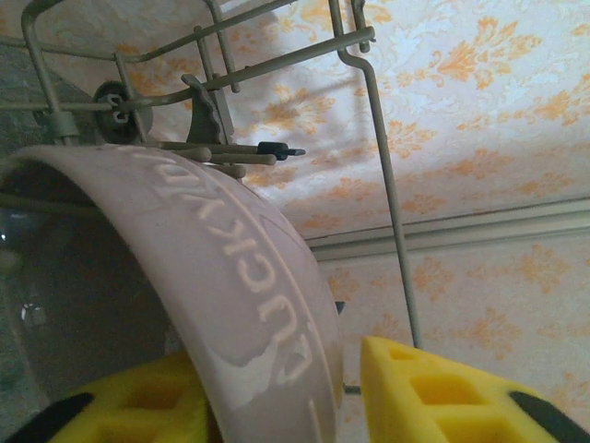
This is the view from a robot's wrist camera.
So how far away from us is the pale mauve bowl located at x=230, y=268 in this picture, in m? 0.061
What depth would a depth sensor at the camera report for pixel x=393, y=407, in m? 0.066
I want to know how far the pale mauve bowl located at x=230, y=268 is from pixel x=393, y=407. I need it in m. 0.040
Determine whether pixel x=125, y=319 or pixel x=451, y=235 is closer to the camera. pixel x=125, y=319
Depth estimate for pixel x=135, y=203, please. I need it in m. 0.059
What's the camera depth reading for pixel x=535, y=44, in m? 0.208
Could you figure out which of pixel x=72, y=357 and pixel x=433, y=277 is farther away? pixel x=433, y=277
